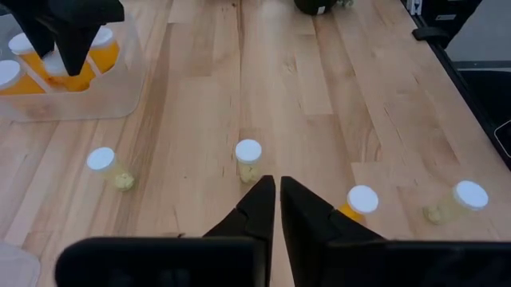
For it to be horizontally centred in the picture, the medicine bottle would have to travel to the right.
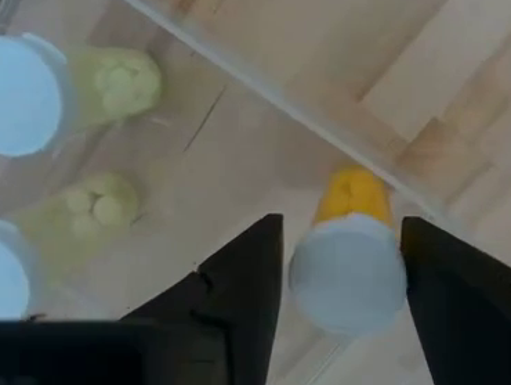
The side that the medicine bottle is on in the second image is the right.
